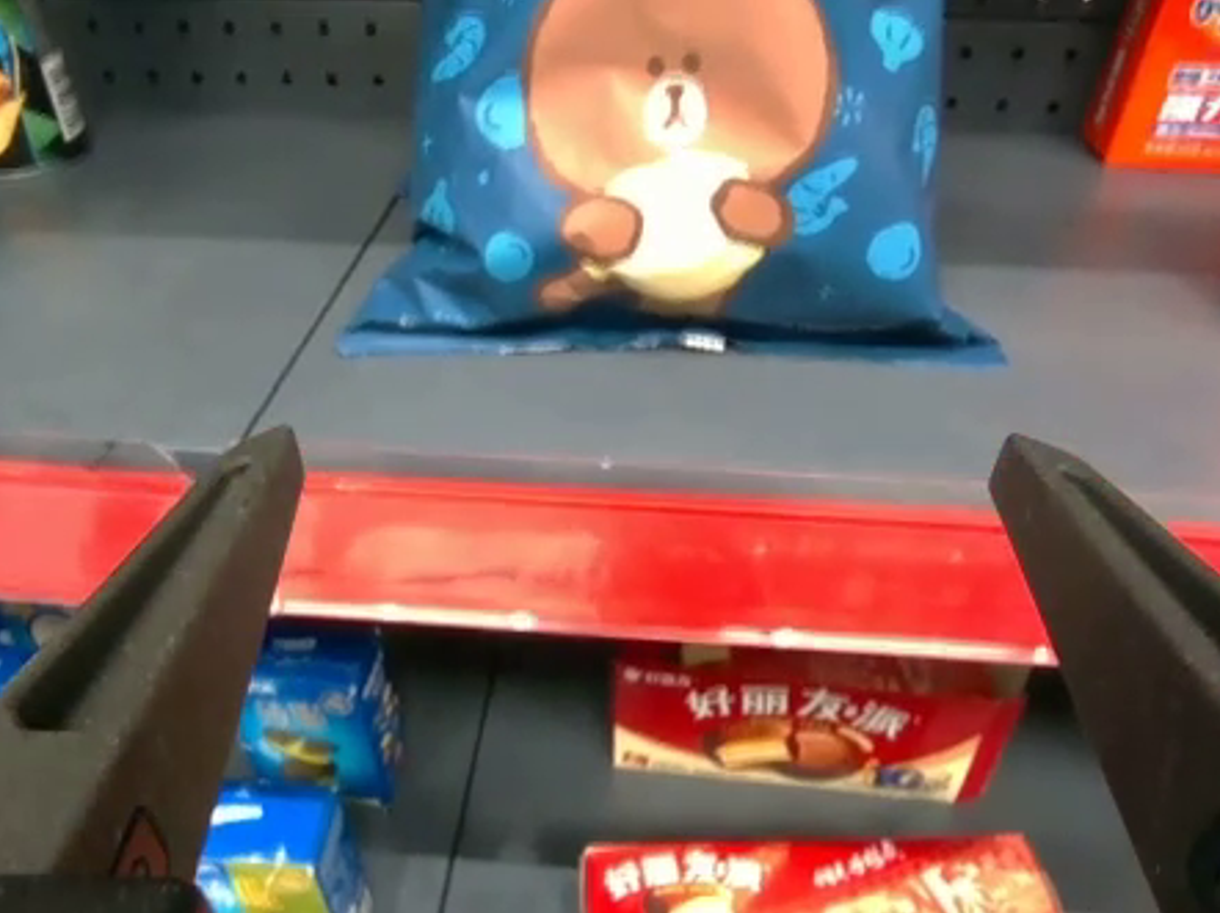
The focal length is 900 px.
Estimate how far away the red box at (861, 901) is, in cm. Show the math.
Physical span ≈ 24.9 cm
Endpoints: (583, 901), (1055, 901)
Apparent span = 1055 - 583 = 472 px
Depth = focal length × physical span / apparent span = 900 × 24.9 / 472 = 47.5 cm
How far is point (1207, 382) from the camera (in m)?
0.29
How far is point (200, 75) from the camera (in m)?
0.48
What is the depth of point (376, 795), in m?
0.60
